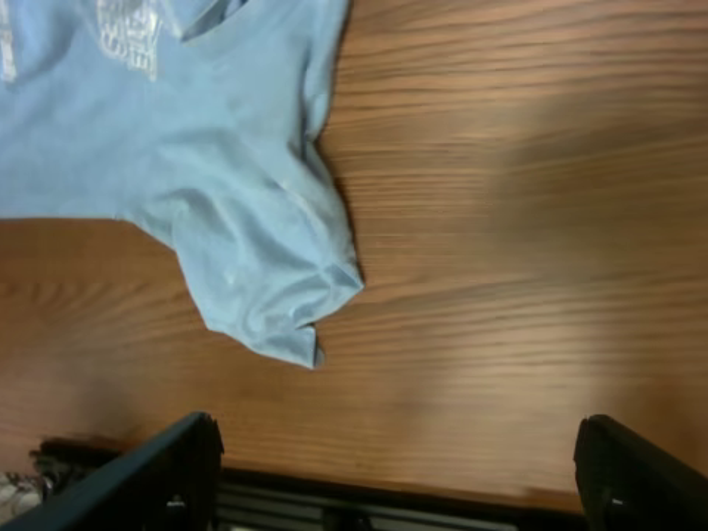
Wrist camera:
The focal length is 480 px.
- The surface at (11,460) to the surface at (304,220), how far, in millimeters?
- 578mm
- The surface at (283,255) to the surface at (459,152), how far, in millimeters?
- 158mm
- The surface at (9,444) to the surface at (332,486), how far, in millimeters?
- 457mm
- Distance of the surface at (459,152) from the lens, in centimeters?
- I'd say 30.0cm.
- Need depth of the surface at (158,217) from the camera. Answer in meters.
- Estimated at 0.412m.
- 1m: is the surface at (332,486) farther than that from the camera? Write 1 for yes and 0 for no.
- 0
